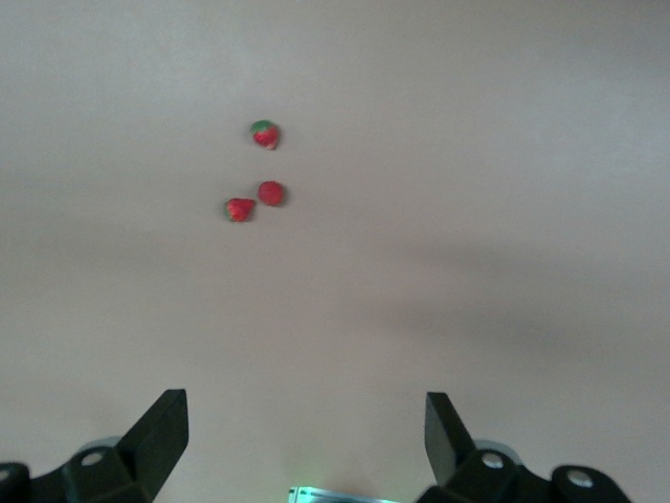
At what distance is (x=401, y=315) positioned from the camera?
580 mm

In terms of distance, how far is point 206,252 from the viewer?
562 mm

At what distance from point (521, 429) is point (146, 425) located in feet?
2.151

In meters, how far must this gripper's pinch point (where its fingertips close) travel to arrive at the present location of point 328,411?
0.503

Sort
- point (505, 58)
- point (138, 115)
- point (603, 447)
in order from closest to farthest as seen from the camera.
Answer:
point (505, 58), point (138, 115), point (603, 447)

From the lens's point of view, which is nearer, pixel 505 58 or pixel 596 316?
pixel 505 58

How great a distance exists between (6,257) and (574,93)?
791mm

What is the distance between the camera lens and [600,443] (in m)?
0.634

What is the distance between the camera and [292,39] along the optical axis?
482 millimetres

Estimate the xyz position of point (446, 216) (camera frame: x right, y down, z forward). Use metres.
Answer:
(0.144, -0.049, 0.538)

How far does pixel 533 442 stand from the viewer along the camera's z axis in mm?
637

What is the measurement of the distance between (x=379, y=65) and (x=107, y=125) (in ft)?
1.160

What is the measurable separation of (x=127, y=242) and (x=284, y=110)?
0.934ft

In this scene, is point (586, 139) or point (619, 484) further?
point (619, 484)

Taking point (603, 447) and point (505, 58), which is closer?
point (505, 58)

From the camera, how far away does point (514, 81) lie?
488 mm

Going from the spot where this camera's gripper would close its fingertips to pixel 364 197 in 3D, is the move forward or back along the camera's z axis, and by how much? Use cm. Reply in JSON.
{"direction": "forward", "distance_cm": 37.1}

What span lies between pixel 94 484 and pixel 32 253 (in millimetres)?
608

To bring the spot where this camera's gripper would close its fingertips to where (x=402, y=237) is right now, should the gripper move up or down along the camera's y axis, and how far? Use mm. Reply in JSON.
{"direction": "up", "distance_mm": 81}

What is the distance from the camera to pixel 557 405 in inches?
24.23

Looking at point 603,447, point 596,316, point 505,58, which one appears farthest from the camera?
point 603,447

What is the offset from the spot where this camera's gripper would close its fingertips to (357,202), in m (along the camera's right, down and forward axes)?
(0.037, -0.126, 0.373)

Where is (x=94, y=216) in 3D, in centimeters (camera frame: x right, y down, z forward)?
(-33.4, -5.0, 55.2)

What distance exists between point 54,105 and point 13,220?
0.175 metres

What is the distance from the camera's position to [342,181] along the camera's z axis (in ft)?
1.737

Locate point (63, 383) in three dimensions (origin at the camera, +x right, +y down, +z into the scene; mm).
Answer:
(-431, 204, 630)

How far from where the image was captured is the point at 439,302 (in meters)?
0.573
